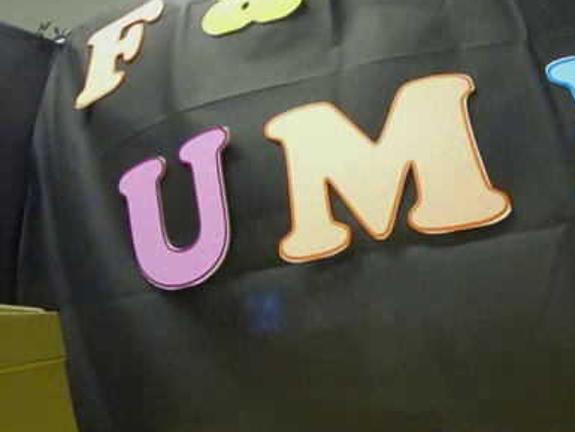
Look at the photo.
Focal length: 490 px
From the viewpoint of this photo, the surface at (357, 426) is 0.692 m away.
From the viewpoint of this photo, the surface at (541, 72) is 0.669 m away.
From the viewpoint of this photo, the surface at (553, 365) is 0.564 m away.
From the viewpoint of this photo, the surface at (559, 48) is 0.663 m away.
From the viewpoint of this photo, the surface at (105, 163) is 1.102 m away.
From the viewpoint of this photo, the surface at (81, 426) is 0.938 m away.
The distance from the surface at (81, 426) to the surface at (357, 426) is 0.676 m.
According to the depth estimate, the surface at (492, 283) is 0.633 m from the camera.
